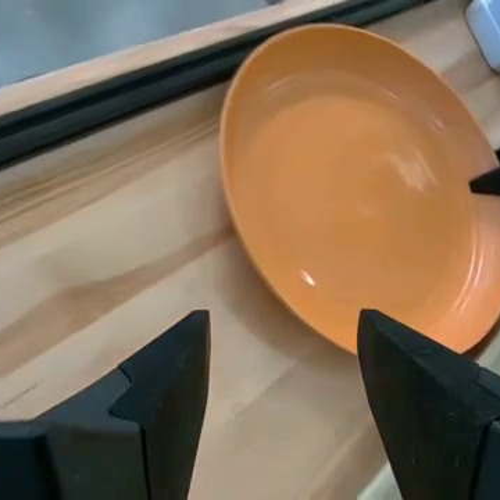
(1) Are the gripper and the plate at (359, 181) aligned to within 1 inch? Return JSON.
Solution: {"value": false}
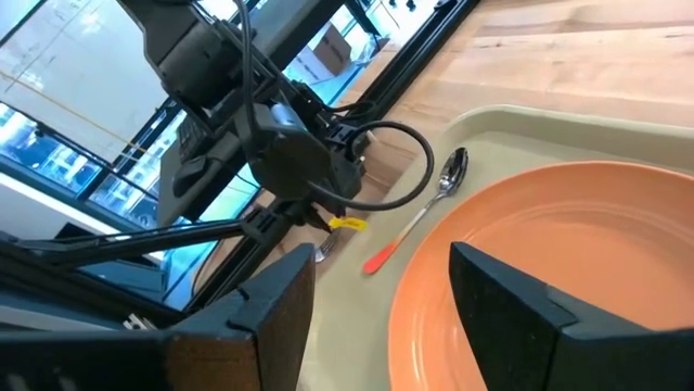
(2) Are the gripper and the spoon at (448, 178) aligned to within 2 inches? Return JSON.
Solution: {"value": false}
